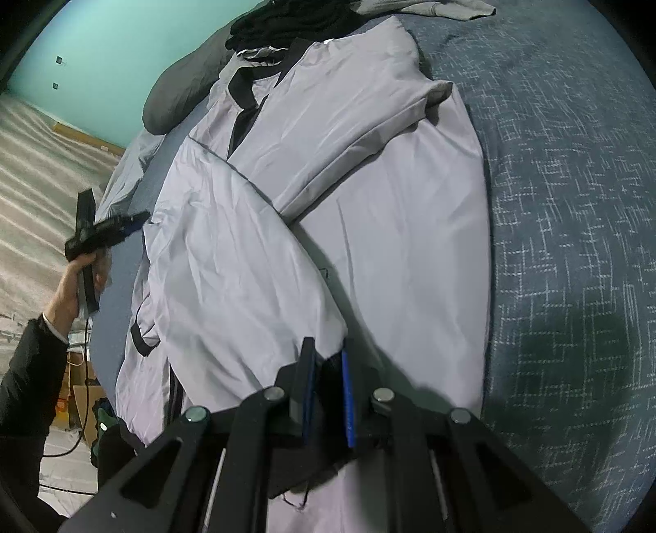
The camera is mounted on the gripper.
Q1. Please tell me the depth of pixel (507, 138) as seen from the camera. (Unit: cm) Round it. Say it as you would aloud.
A1. Ten centimetres

Q2. Find the pale jacket and give the pixel.
A2. (369, 197)

Q3. How far away does pixel (386, 261) sit from the point where this was shot in cm? Round it. Say it as you would aloud.
A3. Twelve centimetres

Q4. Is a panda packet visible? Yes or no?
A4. No

